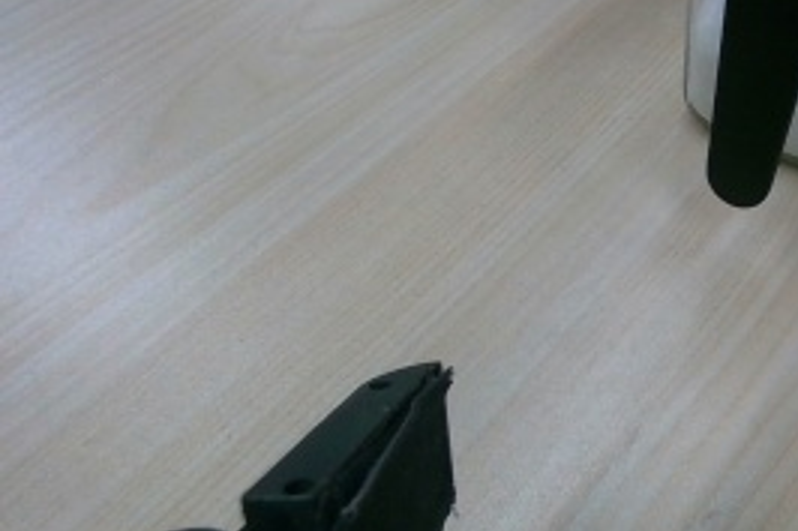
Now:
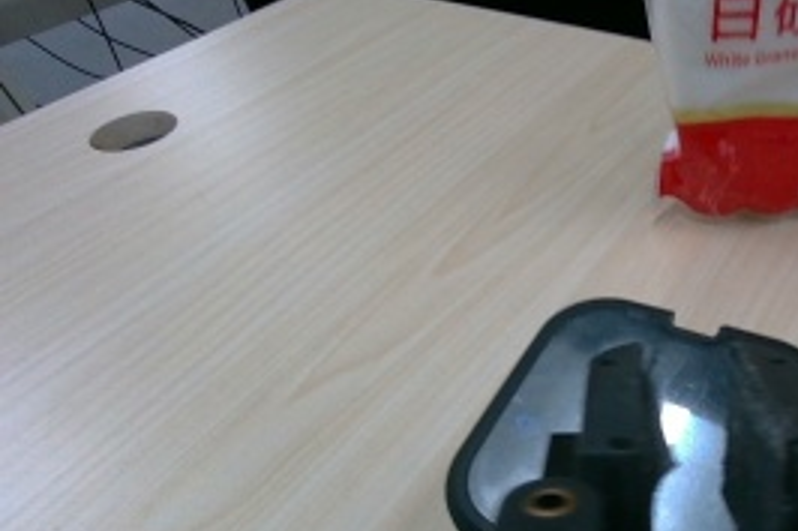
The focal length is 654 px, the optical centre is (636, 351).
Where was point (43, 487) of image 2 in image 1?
out of view
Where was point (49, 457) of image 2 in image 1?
out of view
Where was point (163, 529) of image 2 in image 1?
[327, 23]
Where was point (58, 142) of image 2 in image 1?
out of view
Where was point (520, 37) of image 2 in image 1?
out of view
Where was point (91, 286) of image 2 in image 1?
out of view
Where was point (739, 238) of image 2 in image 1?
out of view
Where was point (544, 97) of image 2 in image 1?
out of view
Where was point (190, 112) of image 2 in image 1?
out of view
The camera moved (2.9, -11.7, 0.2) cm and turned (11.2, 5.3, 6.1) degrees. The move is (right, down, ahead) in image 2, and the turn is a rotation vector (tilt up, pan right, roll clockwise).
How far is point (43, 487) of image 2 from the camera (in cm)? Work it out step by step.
Match in image 1: out of view, so can't triangulate
Estimated depth ≈ 23.6 cm
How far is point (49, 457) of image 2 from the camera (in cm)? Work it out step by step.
Match in image 1: out of view, so can't triangulate
Estimated depth ≈ 24.4 cm
